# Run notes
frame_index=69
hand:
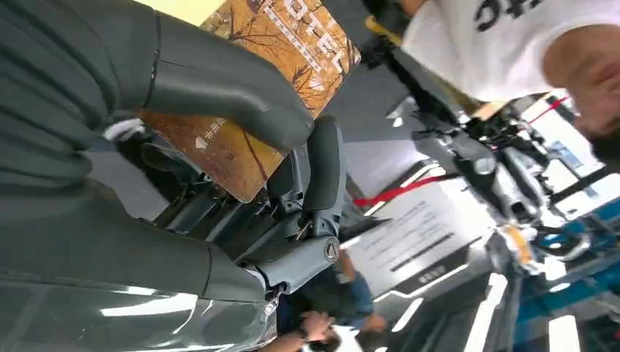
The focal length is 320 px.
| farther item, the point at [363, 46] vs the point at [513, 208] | The point at [363, 46] |
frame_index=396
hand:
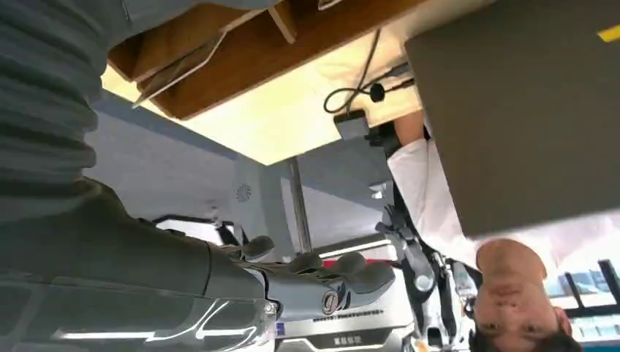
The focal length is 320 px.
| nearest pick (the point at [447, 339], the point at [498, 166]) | The point at [498, 166] |
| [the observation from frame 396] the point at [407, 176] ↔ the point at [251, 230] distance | 0.8 m |
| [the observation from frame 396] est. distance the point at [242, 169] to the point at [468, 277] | 3.7 m |
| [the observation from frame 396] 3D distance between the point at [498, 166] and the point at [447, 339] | 1.8 m |
